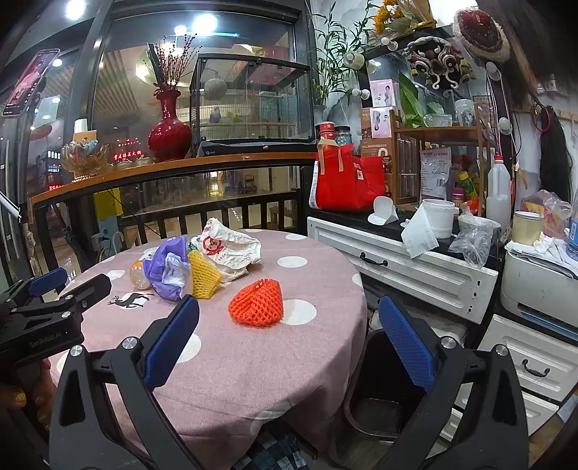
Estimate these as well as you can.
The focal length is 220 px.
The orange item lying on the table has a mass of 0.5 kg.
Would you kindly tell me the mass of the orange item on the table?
The orange item has a mass of 0.5 kg.

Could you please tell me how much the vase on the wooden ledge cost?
I'm sorry, but the photo can't tell me what the vase cost.

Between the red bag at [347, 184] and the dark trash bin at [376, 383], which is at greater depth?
The red bag

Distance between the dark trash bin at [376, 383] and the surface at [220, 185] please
138.8 cm

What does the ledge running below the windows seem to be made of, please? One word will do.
Wood

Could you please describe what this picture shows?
A black gripper reaches into a cluttered room with a cloth-covered table holding several colourful crumpled items, surrounded by shelves, drawers and large windows.

